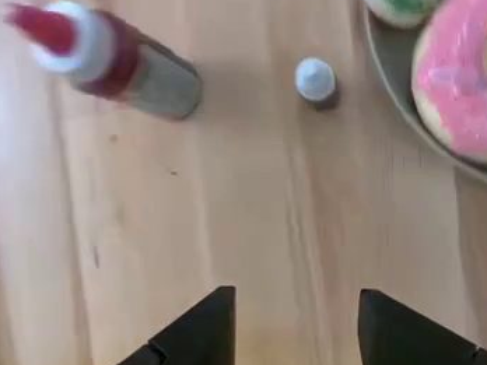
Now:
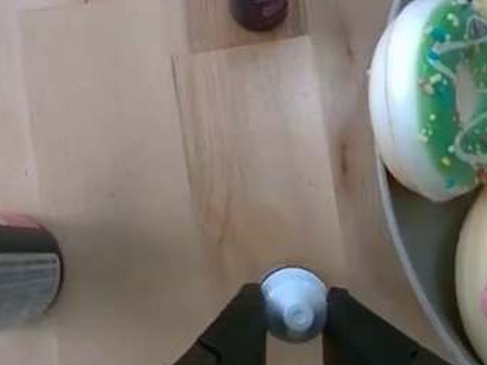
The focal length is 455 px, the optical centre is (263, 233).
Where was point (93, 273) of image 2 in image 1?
[212, 86]
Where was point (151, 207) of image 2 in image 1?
[244, 47]
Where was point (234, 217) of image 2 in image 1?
[290, 50]
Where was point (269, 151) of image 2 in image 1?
[312, 10]
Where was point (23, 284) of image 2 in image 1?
[179, 80]
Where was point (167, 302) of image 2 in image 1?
[251, 101]
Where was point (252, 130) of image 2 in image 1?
out of view
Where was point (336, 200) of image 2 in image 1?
[350, 38]
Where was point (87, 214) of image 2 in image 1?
[210, 52]
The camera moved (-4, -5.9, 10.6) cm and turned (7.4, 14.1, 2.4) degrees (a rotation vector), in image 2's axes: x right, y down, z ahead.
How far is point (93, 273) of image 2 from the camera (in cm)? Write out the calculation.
In image 1: (212, 86)
Lens distortion: small
Corrected for the turn = (212, 86) rotated by (-7.4, -14.1, -2.4) degrees = (91, 147)
Parallax in y = 147 - 273 = -126 px
Pixels from centre = 147 - 233 = -86 px
Depth = (focal length · move down - pixels from centre · move ahead) / parallax = (455 · (-5.9) - (-86) · 10.6) / (-126) = (-2684.5 - (-911.6)) / (-126) = -1772.9 / (-126) = 14.1 cm
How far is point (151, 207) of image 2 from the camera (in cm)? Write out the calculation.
In image 1: (244, 47)
Lens distortion: small
Corrected for the turn = (244, 47) rotated by (-7.4, -14.1, -2.4) degrees = (125, 110)
Parallax in y = 110 - 207 = -97 px
Pixels from centre = 110 - 233 = -123 px
Depth = (focal length · move down - pixels from centre · move ahead) / parallax = (455 · (-5.9) - (-123) · 10.6) / (-97) = (-2684.5 - (-1303.8)) / (-97) = -1380.7 / (-97) = 14.2 cm
